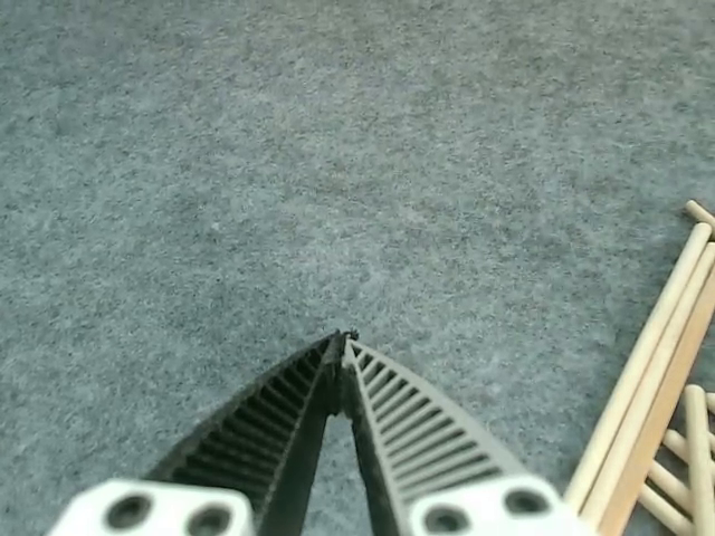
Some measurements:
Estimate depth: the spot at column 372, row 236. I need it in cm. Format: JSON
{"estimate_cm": 21.0}
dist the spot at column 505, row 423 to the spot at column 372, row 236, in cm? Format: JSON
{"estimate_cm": 8.9}
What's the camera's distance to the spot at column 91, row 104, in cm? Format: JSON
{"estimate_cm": 28.1}
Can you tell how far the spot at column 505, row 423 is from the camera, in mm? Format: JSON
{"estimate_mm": 167}
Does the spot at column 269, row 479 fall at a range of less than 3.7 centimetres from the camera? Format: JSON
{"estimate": false}
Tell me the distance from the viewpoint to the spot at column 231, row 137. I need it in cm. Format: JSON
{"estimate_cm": 25.2}
